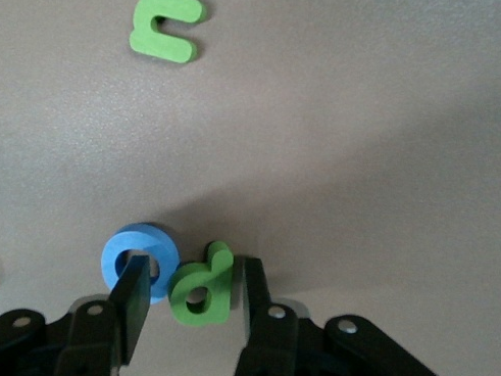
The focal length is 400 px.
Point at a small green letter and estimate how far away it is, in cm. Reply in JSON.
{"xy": [212, 275], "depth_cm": 15.4}
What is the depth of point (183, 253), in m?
0.163
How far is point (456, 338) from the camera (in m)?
0.152
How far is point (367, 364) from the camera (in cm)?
9.4
